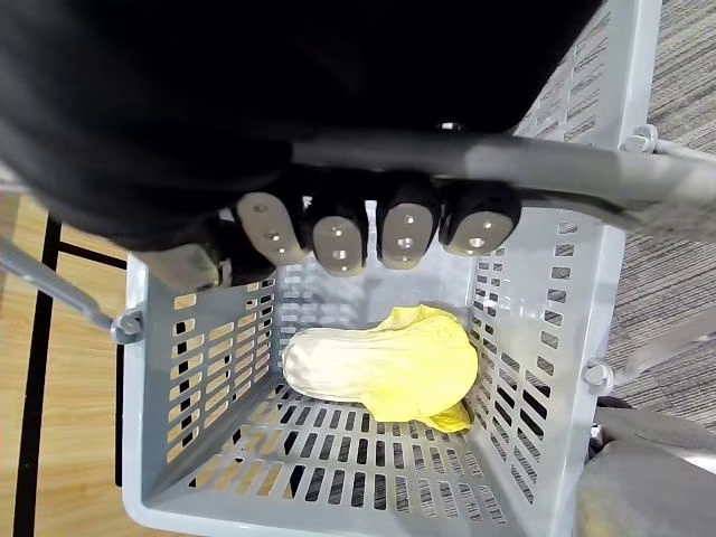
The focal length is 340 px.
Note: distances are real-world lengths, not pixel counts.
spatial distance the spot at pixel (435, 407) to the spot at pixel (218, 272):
24.7 centimeters.
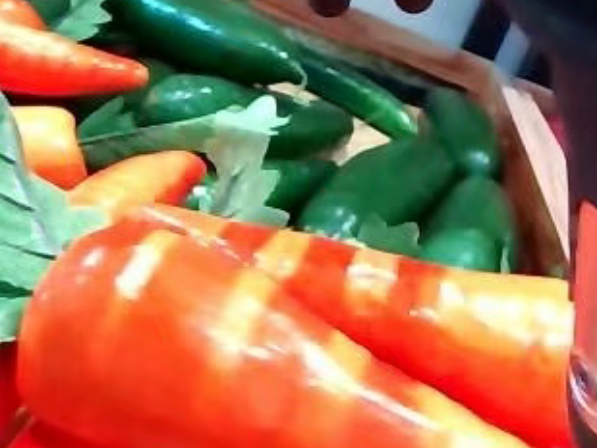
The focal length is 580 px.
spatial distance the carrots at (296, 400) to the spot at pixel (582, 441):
5.0 centimeters.
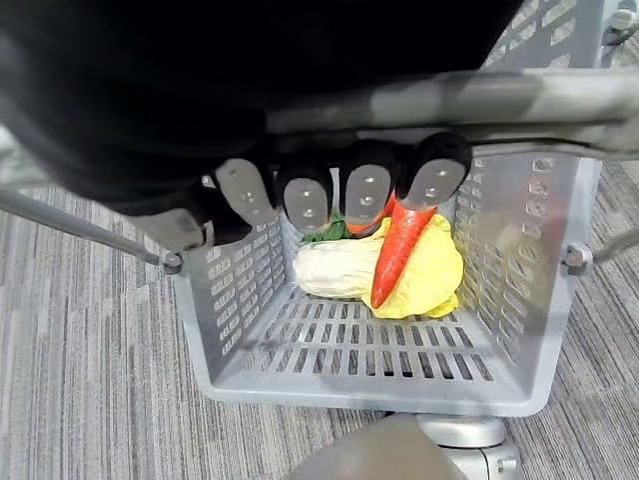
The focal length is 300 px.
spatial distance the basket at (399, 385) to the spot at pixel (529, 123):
21.4 centimeters.
